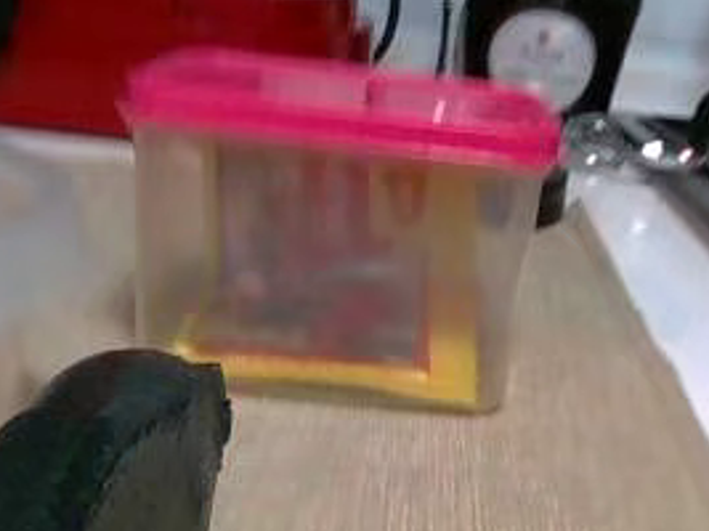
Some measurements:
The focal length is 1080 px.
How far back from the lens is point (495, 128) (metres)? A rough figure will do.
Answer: It's 0.24m away.
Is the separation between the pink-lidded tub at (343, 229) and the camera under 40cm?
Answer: yes
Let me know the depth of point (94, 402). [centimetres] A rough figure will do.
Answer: That's 8cm.
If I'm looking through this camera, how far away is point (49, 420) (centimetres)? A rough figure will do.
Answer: It's roughly 8cm from the lens.
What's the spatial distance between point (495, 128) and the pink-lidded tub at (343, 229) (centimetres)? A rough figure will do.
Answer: About 4cm, straight-line.
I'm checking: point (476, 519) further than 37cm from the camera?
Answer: no
